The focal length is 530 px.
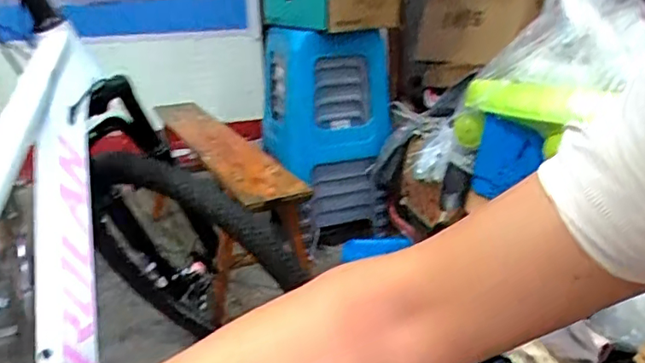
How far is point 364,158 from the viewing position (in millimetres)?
1763

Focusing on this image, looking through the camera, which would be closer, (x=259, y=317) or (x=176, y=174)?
(x=259, y=317)

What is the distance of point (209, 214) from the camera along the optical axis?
106.4 centimetres

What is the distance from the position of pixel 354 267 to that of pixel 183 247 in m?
0.843

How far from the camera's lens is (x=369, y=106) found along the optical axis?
1.690 m

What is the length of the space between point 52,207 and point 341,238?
130.6 centimetres

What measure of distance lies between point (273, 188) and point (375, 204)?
2.296 ft

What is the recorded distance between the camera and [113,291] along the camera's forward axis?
5.590ft

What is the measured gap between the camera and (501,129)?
1.026 meters

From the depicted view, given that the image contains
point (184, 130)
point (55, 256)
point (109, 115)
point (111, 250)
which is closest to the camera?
point (55, 256)

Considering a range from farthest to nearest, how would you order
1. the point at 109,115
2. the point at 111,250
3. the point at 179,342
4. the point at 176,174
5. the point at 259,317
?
the point at 179,342, the point at 111,250, the point at 176,174, the point at 109,115, the point at 259,317

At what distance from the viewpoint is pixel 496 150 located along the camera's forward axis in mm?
1043

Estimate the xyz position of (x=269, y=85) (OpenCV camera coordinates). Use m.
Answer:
(-0.180, -0.325, 1.805)

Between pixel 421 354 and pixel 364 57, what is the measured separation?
1.474 metres

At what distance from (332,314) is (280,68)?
1.506m

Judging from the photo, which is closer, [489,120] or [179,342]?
[489,120]

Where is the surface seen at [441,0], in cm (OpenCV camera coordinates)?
(40.6, -61.9, 182.1)

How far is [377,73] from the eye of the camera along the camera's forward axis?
167.3cm

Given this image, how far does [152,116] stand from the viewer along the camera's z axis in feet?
6.937

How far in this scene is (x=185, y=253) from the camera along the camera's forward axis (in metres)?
1.151

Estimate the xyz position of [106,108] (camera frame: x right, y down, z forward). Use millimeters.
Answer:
(-346, -117, 855)

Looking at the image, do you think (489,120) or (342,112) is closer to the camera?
(489,120)

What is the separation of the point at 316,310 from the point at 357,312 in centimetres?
2.5
